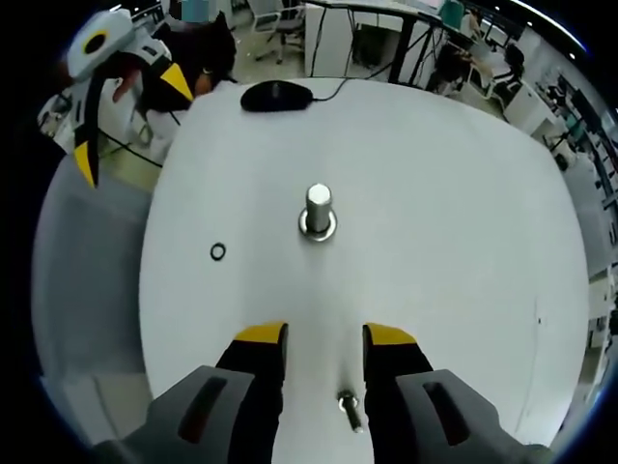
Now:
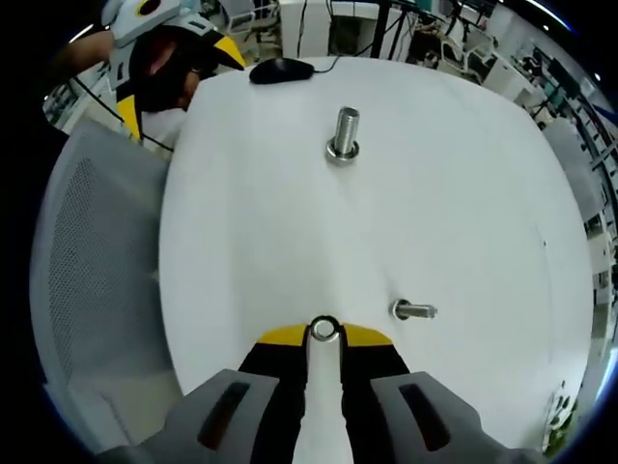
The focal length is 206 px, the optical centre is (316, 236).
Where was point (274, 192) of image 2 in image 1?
[239, 261]
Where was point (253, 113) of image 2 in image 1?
[234, 152]
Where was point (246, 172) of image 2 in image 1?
[215, 231]
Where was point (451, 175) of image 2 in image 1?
[445, 251]
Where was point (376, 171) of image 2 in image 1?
[353, 247]
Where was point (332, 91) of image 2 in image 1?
[327, 128]
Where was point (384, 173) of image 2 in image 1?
[363, 250]
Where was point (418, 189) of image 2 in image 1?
[399, 272]
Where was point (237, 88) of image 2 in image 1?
[226, 111]
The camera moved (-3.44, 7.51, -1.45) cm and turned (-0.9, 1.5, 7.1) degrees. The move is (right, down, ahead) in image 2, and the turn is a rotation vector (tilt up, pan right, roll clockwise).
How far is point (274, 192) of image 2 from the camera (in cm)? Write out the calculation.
In image 1: (239, 261)
Lens distortion: small
Corrected for the turn = (239, 261) rotated by (0.9, -1.5, -7.1) degrees = (237, 268)
Disparity in y = 268 - 192 = 76 px
Pixels from centre = 268 - 236 = 32 px
Depth = (focal length × move down - pixels from centre × move ahead) / disparity = (206 × 7.51 - 32 × (-1.45)) / 76 = (1547.06 - (-46.4)) / 76 = 1593.46 / 76 = 21.0 cm
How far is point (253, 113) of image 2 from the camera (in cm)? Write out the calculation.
In image 1: (234, 152)
Lens distortion: too large to triangulate
Depth ≈ 24.0 cm
